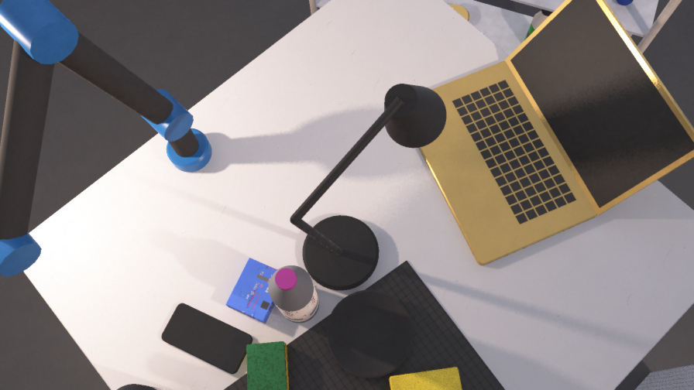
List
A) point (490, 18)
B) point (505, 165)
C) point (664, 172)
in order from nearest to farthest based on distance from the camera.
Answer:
point (664, 172) → point (505, 165) → point (490, 18)

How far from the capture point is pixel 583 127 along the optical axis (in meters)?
1.082

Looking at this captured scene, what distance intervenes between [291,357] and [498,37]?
46.85 inches

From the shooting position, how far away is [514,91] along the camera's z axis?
117.0 centimetres

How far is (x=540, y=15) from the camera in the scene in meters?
1.661

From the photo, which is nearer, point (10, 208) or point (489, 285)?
point (10, 208)

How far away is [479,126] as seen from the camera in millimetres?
1147

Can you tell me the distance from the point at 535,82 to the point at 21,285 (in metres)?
1.587

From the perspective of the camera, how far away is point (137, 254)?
109.7cm

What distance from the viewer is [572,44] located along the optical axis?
1.078 meters

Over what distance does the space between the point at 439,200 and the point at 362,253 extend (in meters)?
0.172

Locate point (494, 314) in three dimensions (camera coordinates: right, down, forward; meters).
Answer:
(0.246, 0.199, 1.041)

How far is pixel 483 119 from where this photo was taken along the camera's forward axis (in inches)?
45.37

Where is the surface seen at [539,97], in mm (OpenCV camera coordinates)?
(352, -178, 1144)

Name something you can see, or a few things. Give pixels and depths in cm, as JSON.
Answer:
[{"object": "bottle", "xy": [293, 293], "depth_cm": 89.9}, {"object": "box", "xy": [253, 292], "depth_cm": 103.9}, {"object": "laptop", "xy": [554, 133], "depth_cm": 112.8}, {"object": "phone", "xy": [207, 338], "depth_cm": 103.5}]

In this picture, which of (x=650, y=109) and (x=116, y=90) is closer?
(x=116, y=90)

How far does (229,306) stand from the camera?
103.2 cm

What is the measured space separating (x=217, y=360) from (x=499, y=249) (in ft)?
1.665
